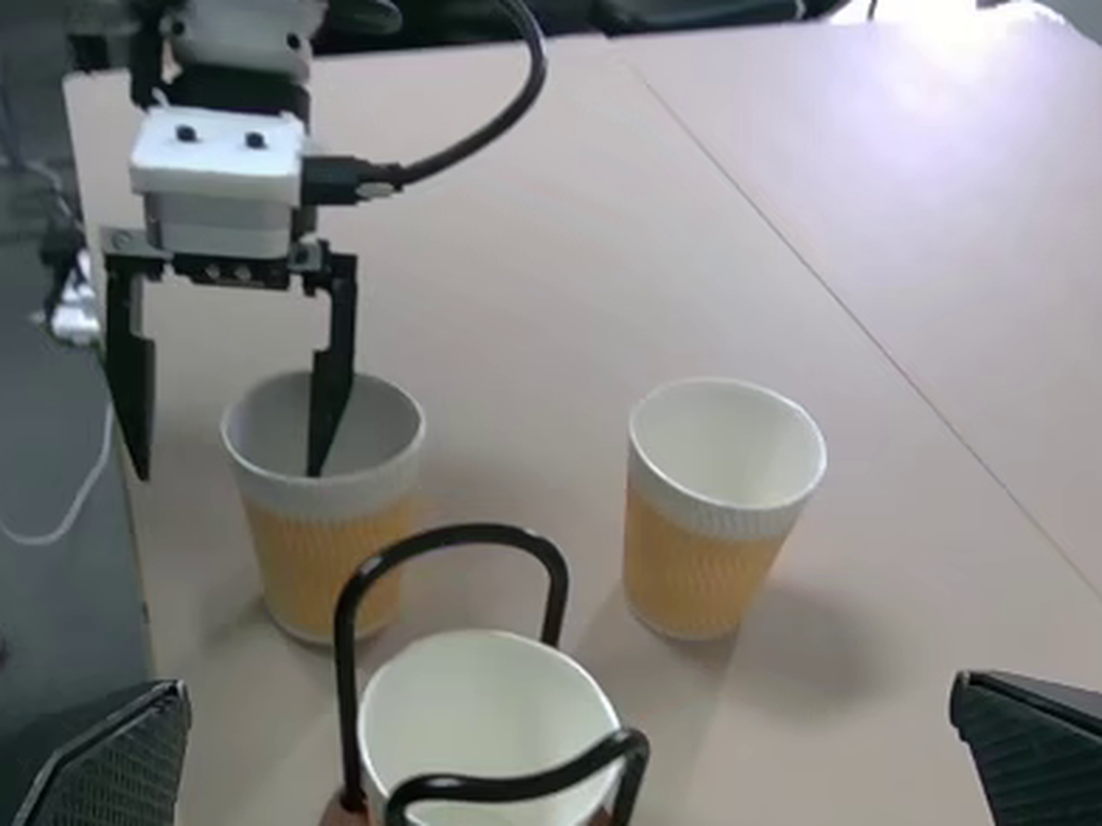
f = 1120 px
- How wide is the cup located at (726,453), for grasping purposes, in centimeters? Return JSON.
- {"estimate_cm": 6.2}
